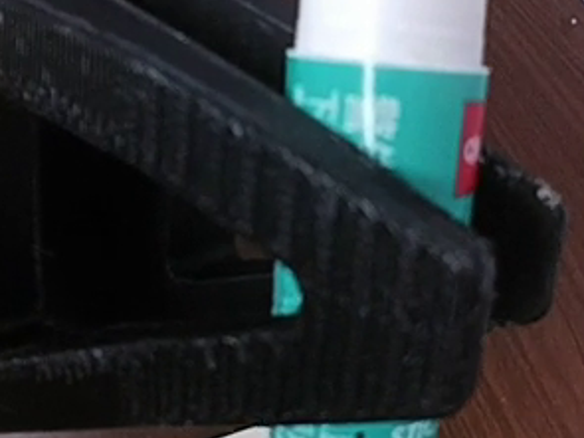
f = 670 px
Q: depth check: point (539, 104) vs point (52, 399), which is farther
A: point (539, 104)
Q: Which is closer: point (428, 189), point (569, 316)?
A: point (428, 189)
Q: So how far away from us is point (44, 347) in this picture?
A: approximately 0.073 m
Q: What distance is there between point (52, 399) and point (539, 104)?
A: approximately 0.535 m
